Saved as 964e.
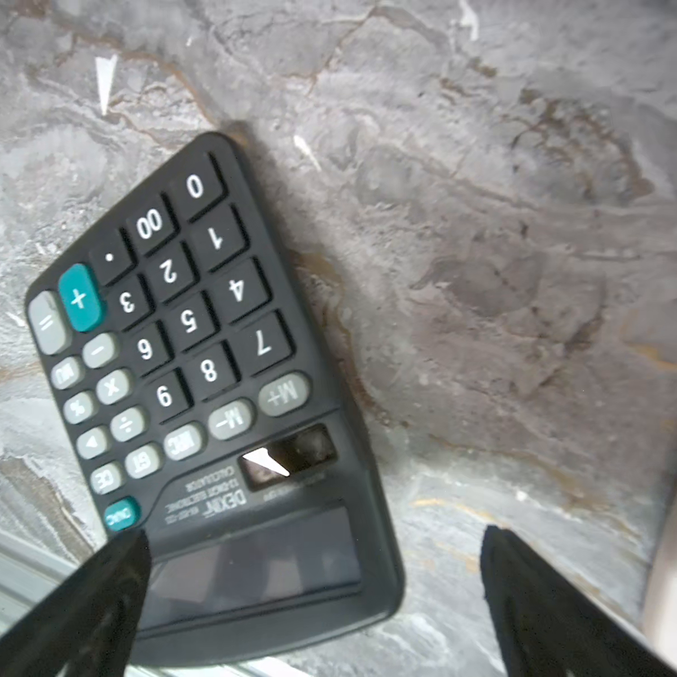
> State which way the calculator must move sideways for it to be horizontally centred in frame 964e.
right
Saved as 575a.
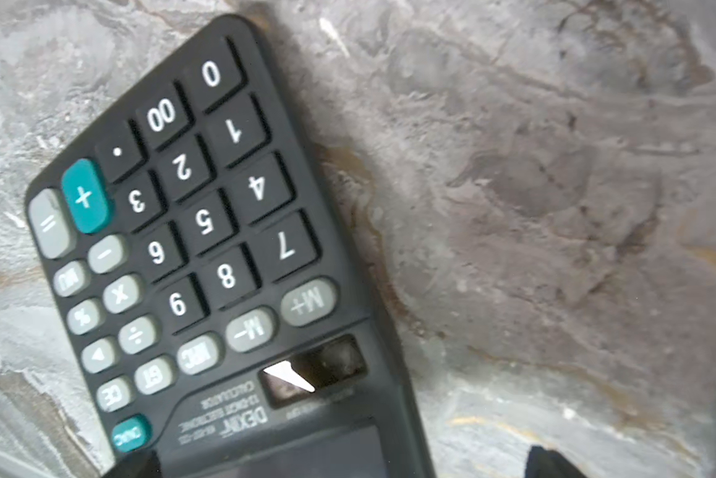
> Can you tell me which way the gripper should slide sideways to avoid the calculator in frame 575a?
right
